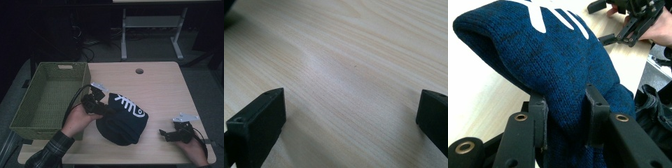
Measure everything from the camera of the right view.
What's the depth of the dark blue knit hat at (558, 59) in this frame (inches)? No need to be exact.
Around 4 inches.

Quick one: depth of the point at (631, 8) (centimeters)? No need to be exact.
It's roughly 31 centimeters from the lens.

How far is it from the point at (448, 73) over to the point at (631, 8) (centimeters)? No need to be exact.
About 35 centimeters, straight-line.

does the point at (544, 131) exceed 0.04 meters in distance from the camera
yep

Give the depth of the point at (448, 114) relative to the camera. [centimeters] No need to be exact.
Close to 20 centimeters.

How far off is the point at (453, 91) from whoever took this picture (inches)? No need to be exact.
The camera is 8 inches from the point at (453, 91).

